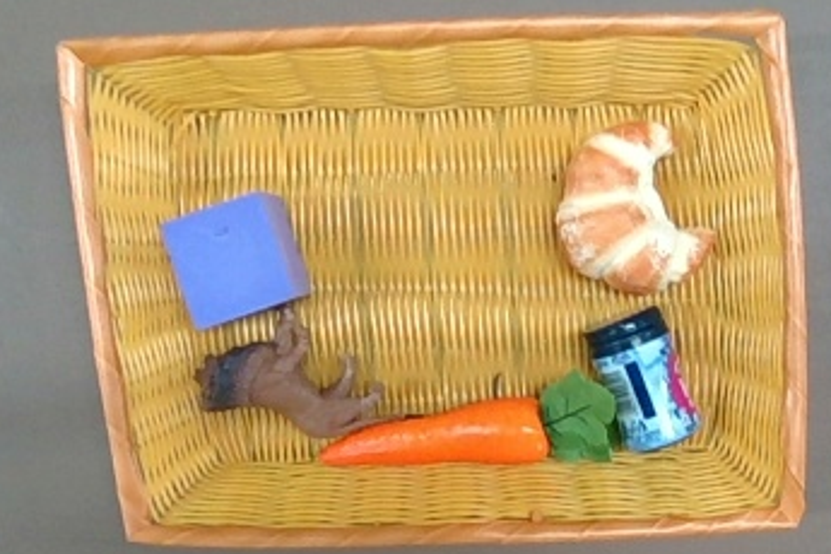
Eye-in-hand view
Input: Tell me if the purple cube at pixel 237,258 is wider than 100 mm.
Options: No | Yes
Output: No
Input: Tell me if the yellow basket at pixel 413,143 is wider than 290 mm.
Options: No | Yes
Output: Yes
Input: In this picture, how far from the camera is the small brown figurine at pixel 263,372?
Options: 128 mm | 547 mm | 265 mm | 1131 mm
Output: 547 mm
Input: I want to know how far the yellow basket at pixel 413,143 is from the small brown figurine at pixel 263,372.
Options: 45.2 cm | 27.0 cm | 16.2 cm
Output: 16.2 cm
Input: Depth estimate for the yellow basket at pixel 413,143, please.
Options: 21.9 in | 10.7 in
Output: 21.9 in
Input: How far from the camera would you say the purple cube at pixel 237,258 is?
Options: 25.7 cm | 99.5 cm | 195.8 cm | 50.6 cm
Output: 50.6 cm
